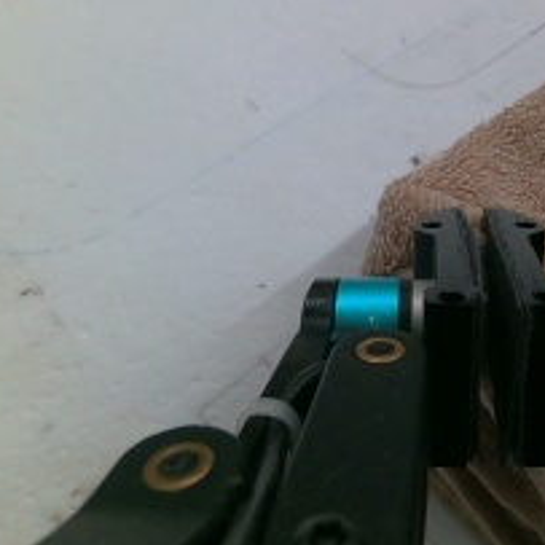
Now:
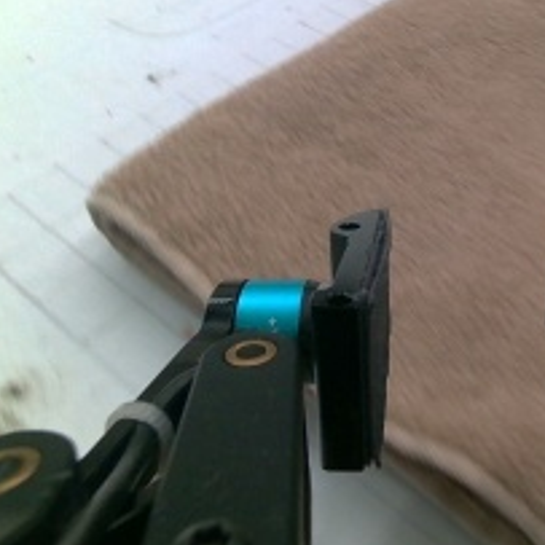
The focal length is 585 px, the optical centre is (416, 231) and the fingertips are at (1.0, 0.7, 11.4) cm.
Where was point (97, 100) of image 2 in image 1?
[349, 188]
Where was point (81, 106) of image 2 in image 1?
[330, 197]
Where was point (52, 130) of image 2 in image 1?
[300, 240]
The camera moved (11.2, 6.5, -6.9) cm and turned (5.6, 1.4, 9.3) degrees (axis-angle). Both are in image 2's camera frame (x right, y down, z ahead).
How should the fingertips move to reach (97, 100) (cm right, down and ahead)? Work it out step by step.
Same point in image 1: (349, 188)
Lens distortion: small
Corrected for the turn = (349, 188) rotated by (-5.6, -1.4, -9.3) degrees = (333, 258)
Disparity in x = 333 - 97 = 236 px
Pixels from centre = 333 - 416 = -83 px
Depth = (focal length * move right - pixels from centre * move ahead) / disparity = (585 * 11.2 - (-83) * (-6.9)) / 236 = (6552 - 572.7) / 236 = 5979.3 / 236 = 25.3 cm
Right of the camera = (x - centre x) * depth / focal length = (97 - 416) * 25.3 / 585 = -13.8 cm
Down from the camera = (y - centre y) * depth / focal length = (100 - 231) * 25.3 / 585 = -5.7 cm
Offset = (right, down, depth) - fingertips = (-13.8, -5.7, 25.3) - (1.0, 0.7, 11.4) = (-14.8, -6.4, 13.9) cm
Would the fingertips close on that exact spot? no
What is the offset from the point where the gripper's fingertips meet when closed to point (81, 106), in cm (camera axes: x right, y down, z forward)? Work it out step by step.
Same point in image 1: (330, 197)
Lens distortion: small
Corrected for the turn = (330, 197) rotated by (-5.6, -1.4, -9.3) degrees = (316, 270)
Disparity in x = 316 - 81 = 235 px
Pixels from centre = 316 - 416 = -100 px
Depth = (focal length * move right - pixels from centre * move ahead) / disparity = (585 * 11.2 - (-100) * (-6.9)) / 235 = (6552 - 690) / 235 = 5862 / 235 = 24.9 cm
Right of the camera: about -14.4 cm
Down from the camera: about -5.4 cm
Offset = (right, down, depth) - fingertips = (-14.4, -5.4, 24.9) - (1.0, 0.7, 11.4) = (-15.4, -6.1, 13.5) cm
Would the fingertips close on that exact spot? no
